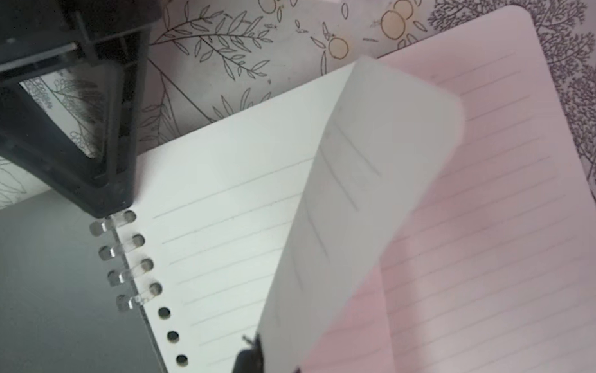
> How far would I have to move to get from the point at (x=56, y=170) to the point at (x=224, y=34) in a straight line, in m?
about 0.079 m
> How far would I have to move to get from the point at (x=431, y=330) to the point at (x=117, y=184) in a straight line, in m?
about 0.142 m
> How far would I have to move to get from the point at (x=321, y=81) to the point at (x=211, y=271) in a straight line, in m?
about 0.086 m
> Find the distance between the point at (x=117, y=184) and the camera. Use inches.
about 6.0 in
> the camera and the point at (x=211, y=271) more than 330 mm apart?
no
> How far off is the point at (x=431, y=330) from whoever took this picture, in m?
about 0.199 m
